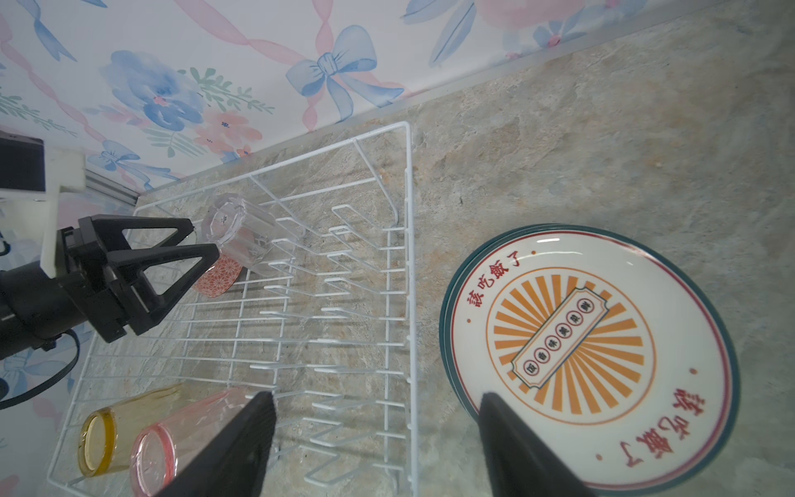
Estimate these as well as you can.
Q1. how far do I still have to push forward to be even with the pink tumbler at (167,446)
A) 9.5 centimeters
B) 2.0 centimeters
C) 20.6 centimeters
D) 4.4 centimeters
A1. A

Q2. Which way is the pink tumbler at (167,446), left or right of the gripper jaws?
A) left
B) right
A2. A

